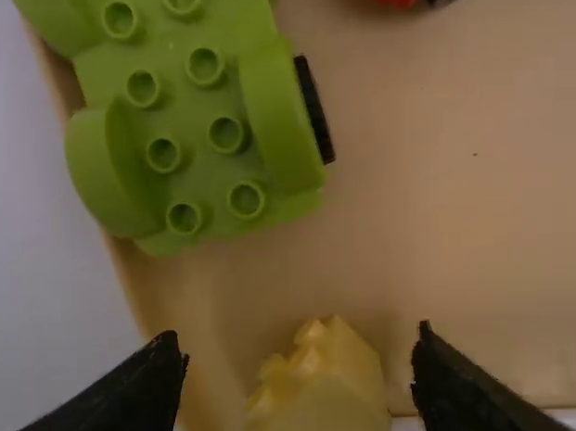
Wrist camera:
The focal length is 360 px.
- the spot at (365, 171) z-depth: 10.4 cm
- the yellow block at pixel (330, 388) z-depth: 9.0 cm
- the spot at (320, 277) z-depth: 11.1 cm
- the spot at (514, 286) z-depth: 10.2 cm
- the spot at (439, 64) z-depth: 9.6 cm
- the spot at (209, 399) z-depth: 12.3 cm
